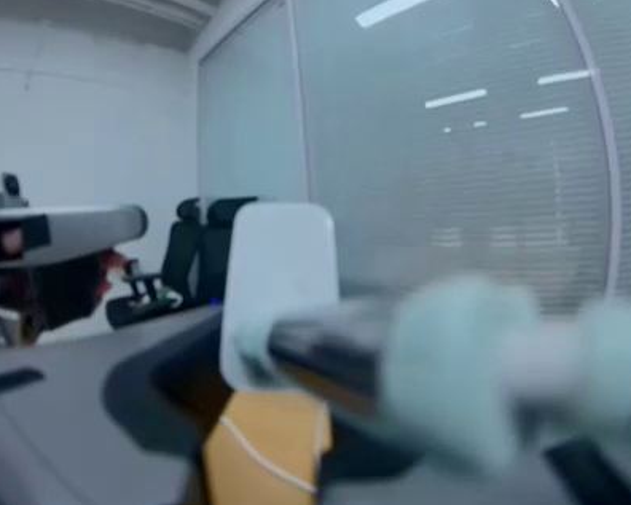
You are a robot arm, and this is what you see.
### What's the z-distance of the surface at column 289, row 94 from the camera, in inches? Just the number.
38.9

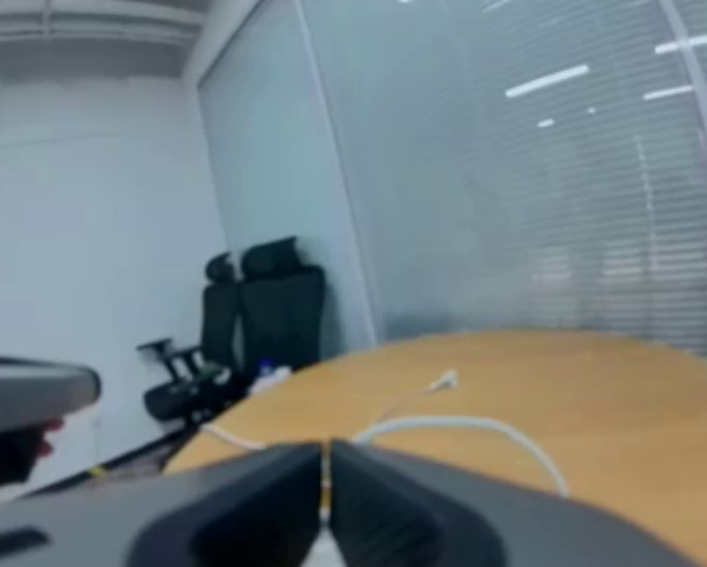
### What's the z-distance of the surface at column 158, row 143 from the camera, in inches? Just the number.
69.6

